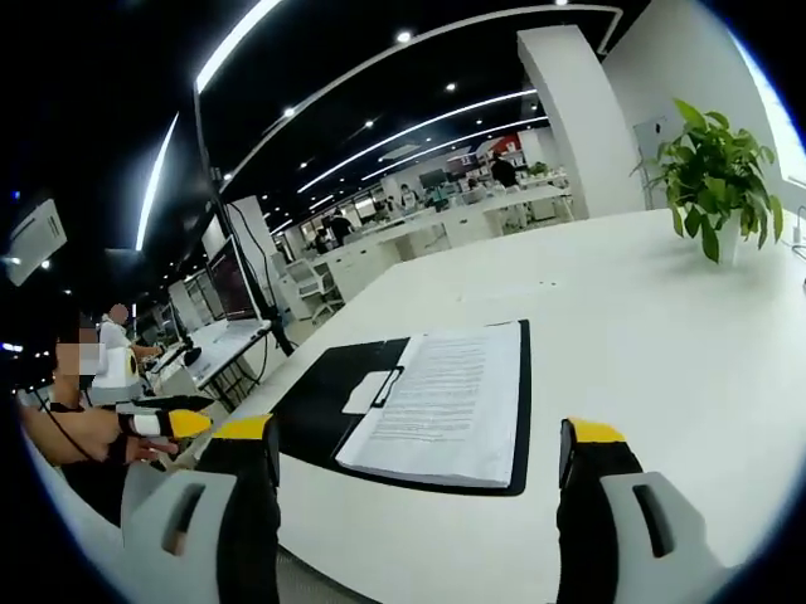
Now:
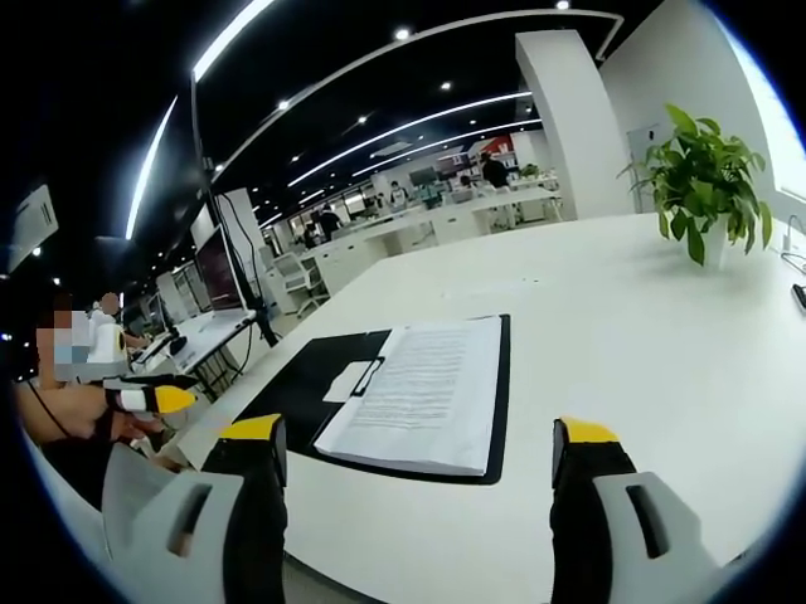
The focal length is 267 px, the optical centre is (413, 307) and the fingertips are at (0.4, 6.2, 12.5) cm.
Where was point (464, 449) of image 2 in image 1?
[488, 460]
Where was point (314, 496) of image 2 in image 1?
[334, 509]
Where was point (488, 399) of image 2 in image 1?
[510, 409]
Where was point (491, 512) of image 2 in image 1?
[513, 523]
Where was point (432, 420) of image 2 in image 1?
[455, 432]
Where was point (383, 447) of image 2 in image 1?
[406, 460]
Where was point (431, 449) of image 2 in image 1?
[454, 462]
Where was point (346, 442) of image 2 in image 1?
[368, 455]
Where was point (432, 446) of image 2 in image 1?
[456, 458]
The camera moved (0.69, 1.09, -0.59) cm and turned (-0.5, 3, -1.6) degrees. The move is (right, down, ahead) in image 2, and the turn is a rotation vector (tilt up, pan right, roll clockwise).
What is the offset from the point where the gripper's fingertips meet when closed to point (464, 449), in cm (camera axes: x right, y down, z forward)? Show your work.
In image 1: (488, 460)
Lens distortion: too large to triangulate
Depth ~ 23.8 cm
Right of the camera ~ 5.2 cm
Down from the camera ~ 14.3 cm
Offset = (right, down, depth) - fingertips = (5.2, 14.3, 23.8) - (0.4, 6.2, 12.5) = (4.8, 8.1, 11.3) cm
Between the fingers? no
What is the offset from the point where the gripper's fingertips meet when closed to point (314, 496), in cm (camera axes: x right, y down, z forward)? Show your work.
In image 1: (334, 509)
Lens distortion: too large to triangulate
Depth ~ 23.5 cm
Right of the camera ~ -11.5 cm
Down from the camera ~ 21.9 cm
Offset = (right, down, depth) - fingertips = (-11.5, 21.9, 23.5) - (0.4, 6.2, 12.5) = (-11.9, 15.7, 11.0) cm
Between the fingers? no
